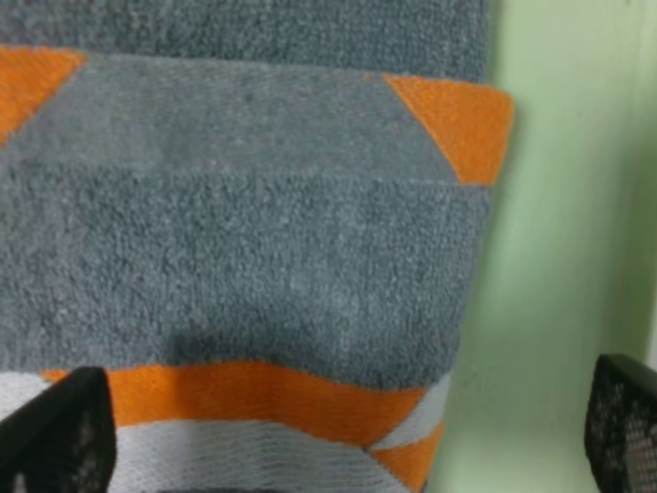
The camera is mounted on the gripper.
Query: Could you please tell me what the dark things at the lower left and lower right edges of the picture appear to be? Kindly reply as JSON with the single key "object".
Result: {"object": "gripper fingers"}
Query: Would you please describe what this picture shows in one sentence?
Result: A close-up view shows grey fabric with orange and lighter grey patterned bands lying on a pale green surface, with two dark gripper fingers at the lower edges.
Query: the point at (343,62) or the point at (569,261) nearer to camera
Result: the point at (343,62)
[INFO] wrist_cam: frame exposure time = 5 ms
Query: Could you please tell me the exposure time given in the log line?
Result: The exposure time in the log line is 5 ms.
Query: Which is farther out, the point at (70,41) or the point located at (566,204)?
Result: the point located at (566,204)
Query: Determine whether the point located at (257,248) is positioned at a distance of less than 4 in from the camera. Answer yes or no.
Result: no
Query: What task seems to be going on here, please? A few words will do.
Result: Handling or folding cloth
